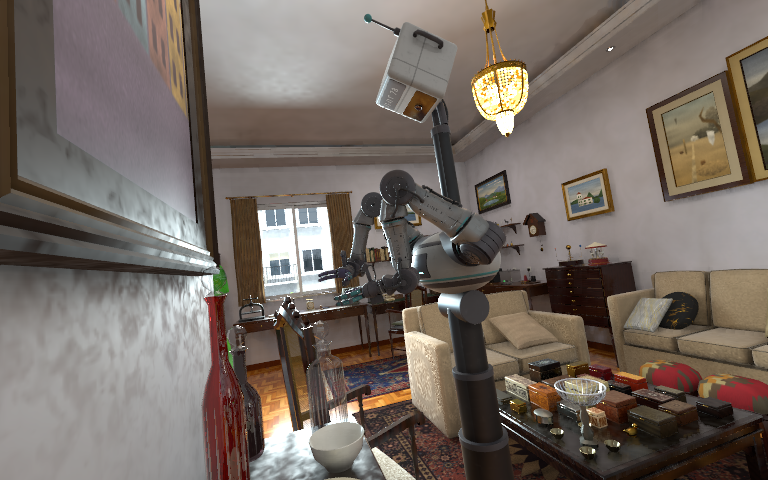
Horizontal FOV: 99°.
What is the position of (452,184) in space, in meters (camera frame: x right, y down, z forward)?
(0.201, -0.163, 0.974)

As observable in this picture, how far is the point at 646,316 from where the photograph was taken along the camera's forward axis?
287.6cm

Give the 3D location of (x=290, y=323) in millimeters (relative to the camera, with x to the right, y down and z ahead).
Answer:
(-323, 288, 1143)

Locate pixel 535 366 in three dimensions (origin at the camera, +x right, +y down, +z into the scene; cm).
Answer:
(93.7, 78.2, 204.9)

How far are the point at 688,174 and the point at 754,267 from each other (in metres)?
0.911

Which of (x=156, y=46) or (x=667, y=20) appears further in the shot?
(x=667, y=20)

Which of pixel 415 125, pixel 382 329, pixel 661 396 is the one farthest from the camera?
pixel 382 329

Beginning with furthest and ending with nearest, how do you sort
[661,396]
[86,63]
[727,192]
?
[727,192] → [661,396] → [86,63]

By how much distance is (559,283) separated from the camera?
3984 millimetres

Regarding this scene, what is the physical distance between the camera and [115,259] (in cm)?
31.6

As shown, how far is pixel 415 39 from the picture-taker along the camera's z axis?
929 millimetres

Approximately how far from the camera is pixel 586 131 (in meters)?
3.966

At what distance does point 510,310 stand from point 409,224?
2550mm

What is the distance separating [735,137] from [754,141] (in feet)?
0.416

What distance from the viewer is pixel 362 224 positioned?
1106 millimetres

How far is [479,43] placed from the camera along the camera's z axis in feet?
11.142

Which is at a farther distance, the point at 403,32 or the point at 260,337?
the point at 260,337

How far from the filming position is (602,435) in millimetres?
1450

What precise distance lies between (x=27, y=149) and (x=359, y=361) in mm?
4981

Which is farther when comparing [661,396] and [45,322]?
[661,396]

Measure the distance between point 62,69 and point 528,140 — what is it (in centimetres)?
535.1

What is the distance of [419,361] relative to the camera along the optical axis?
9.199 feet

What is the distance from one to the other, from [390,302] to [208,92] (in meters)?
3.641
